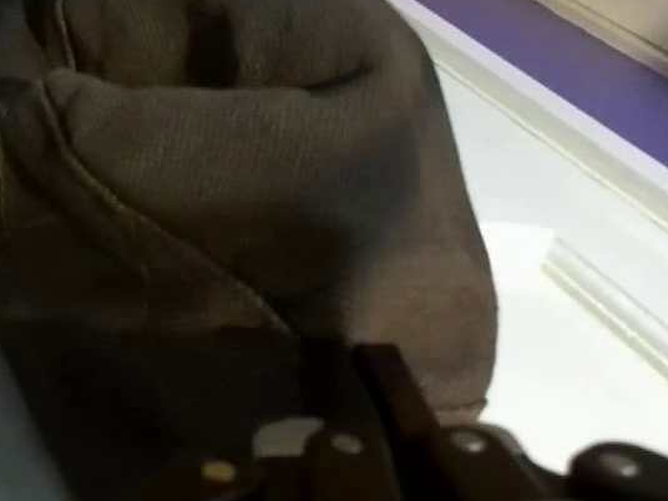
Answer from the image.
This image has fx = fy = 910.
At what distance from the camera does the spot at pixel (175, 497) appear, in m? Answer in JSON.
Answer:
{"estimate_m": 0.110}
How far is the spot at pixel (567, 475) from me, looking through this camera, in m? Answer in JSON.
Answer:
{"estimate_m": 0.129}
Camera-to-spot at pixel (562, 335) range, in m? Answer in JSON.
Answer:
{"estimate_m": 0.449}
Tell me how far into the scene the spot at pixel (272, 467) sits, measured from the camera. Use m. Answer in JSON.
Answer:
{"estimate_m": 0.128}
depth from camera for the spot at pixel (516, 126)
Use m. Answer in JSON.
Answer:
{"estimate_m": 0.678}
